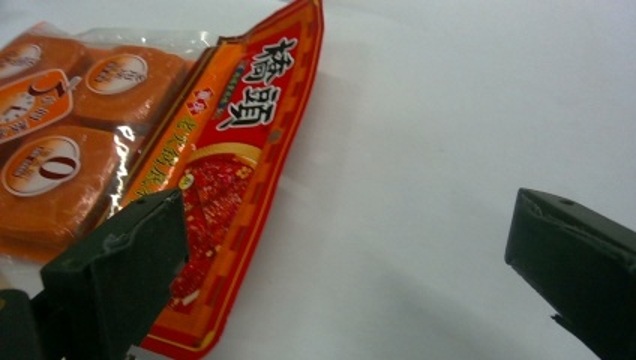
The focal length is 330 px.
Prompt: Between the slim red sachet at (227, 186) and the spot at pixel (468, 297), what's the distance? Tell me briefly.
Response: Estimated: 114 mm.

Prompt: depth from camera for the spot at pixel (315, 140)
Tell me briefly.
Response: Estimated at 186 mm.

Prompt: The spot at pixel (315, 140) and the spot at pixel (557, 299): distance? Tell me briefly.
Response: Best guess: 135 mm.

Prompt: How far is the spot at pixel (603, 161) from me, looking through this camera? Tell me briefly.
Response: 164 mm, roughly.

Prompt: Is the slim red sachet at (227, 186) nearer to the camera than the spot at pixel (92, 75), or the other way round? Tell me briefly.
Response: The slim red sachet at (227, 186) sits closer.

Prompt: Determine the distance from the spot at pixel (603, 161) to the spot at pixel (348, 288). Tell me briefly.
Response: About 145 mm apart.

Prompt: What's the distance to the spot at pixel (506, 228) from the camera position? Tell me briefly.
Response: I'd say 151 mm.

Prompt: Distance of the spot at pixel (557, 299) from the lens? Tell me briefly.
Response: I'd say 72 mm.

